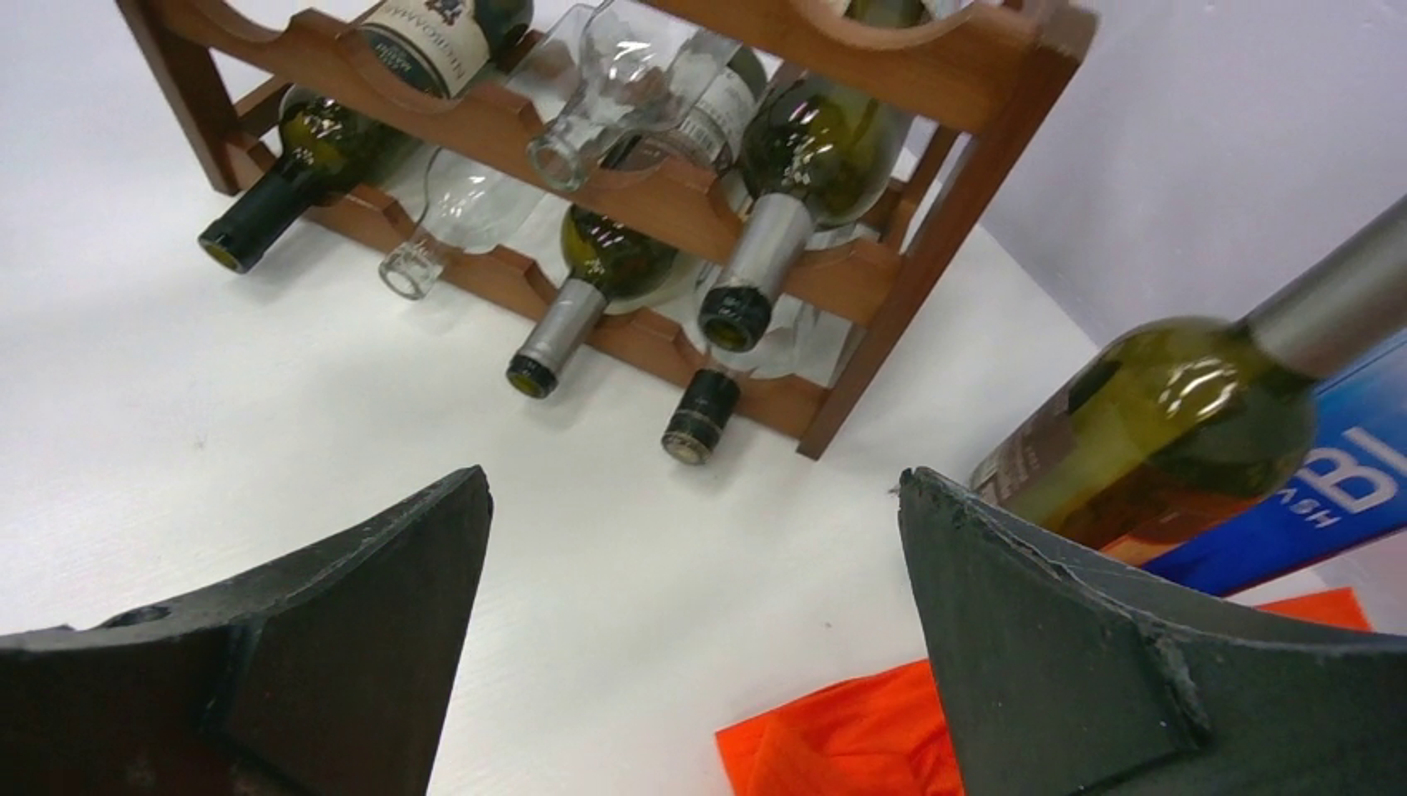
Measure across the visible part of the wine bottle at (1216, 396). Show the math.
Physical size ≈ 6.8 cm
Endpoints: (1175, 317), (1267, 494)
Size in pixels = √((1267 - 1175)² + (494 - 317)²) = 199 px
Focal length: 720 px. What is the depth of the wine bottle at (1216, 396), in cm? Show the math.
Depth = focal length × physical size / size in pixels = 720 × 6.8 / 199 = 24.6 cm
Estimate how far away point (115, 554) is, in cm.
33.9
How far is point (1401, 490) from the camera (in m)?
0.256
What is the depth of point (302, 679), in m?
0.079
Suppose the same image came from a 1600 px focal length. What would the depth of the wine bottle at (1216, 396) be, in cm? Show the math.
Depth = focal length × physical size / size in pixels = 1600 × 6.8 / 199 = 54.7 cm
